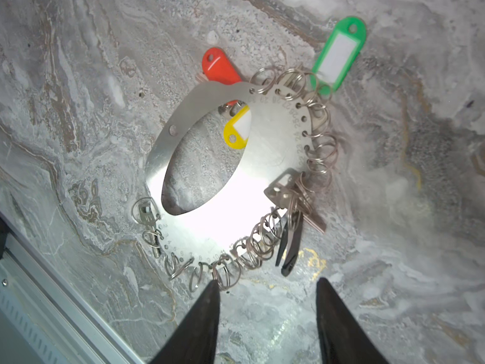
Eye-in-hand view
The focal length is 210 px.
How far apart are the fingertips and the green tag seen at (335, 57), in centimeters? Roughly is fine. 14
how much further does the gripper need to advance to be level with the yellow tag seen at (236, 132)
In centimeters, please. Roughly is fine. 10
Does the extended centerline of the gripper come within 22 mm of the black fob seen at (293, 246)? No
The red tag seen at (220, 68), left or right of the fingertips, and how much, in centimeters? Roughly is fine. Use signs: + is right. -4
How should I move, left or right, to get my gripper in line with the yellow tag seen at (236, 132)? left
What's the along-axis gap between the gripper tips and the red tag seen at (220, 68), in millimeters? 127
